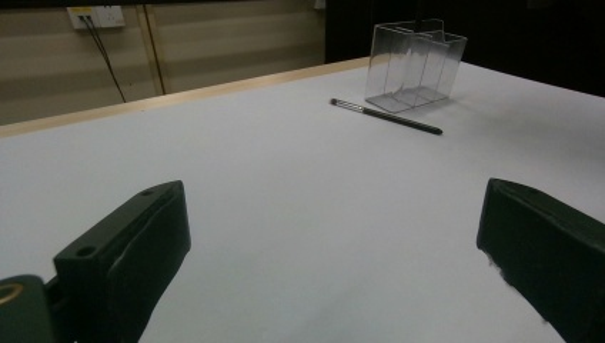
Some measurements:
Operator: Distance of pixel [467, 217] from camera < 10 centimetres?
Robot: nope
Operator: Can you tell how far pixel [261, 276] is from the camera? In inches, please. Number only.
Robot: 8
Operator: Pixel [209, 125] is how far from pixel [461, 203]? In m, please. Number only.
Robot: 0.28
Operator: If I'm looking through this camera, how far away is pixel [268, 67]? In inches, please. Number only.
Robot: 67
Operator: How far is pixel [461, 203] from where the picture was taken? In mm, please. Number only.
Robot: 265
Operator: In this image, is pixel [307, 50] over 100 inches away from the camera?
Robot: nope
